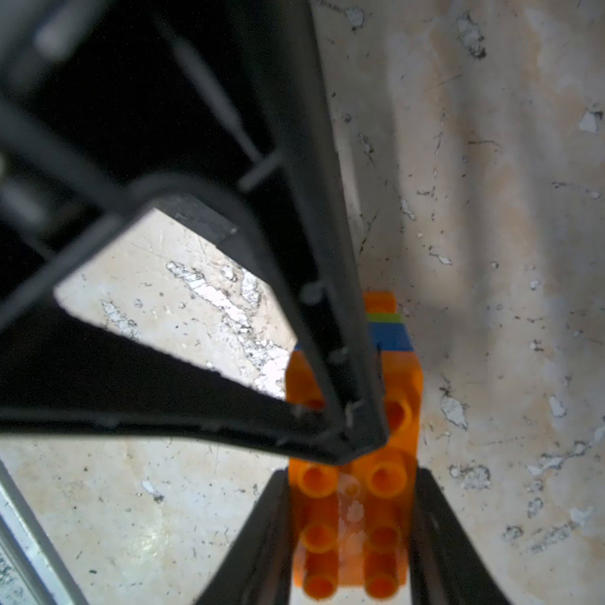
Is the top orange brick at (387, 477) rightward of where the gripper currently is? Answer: yes
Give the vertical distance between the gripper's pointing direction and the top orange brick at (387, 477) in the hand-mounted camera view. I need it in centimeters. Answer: up: 1.7 cm
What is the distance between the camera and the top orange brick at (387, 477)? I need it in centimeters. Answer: roughly 8.0 cm
